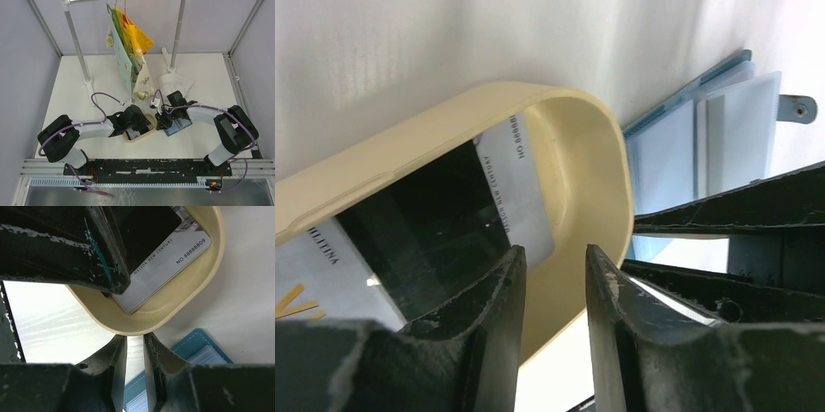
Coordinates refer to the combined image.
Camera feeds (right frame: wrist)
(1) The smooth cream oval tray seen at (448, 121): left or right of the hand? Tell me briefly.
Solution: The smooth cream oval tray seen at (448, 121)? left.
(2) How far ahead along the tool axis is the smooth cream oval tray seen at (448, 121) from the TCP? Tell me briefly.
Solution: Something like 1.5 cm.
